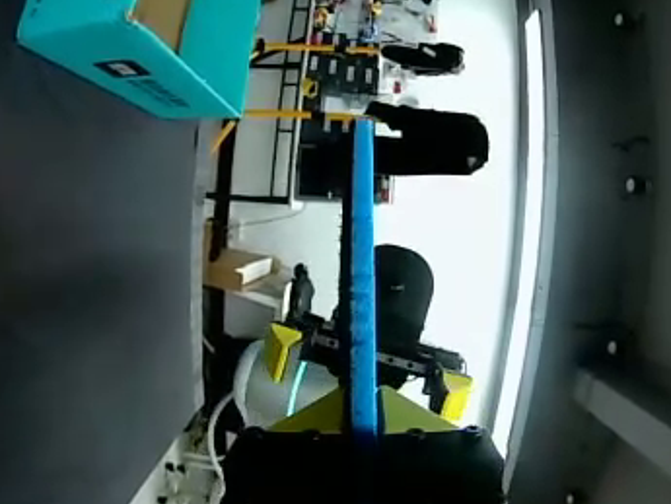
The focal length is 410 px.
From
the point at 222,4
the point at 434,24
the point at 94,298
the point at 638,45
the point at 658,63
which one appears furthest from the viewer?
the point at 434,24

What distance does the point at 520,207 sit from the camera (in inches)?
122.47

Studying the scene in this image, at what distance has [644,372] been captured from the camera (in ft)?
7.540

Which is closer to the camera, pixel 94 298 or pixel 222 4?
pixel 94 298

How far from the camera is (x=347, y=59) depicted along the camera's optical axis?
8.657ft

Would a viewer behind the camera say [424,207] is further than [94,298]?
Yes

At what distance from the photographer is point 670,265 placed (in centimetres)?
215.4

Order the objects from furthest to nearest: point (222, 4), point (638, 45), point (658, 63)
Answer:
1. point (638, 45)
2. point (658, 63)
3. point (222, 4)

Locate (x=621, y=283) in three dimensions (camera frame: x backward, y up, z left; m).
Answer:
(-2.766, -0.285, -2.319)

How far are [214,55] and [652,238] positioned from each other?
3086mm

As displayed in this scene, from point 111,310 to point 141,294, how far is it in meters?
0.101

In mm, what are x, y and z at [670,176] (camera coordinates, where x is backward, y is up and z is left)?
(-2161, 513, -2354)

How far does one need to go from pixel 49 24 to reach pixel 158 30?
0.337 m

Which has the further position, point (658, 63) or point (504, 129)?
point (504, 129)

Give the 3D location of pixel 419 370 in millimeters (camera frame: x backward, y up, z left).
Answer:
(-293, -89, -61)

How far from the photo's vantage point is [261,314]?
3104 mm

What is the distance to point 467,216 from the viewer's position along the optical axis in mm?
3188

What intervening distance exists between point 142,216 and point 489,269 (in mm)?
3020

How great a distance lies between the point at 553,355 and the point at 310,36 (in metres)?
3.086

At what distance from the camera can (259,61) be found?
3.194 m

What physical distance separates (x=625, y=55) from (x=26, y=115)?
3.835m

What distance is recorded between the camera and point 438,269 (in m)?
3.211

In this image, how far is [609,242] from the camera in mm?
2819
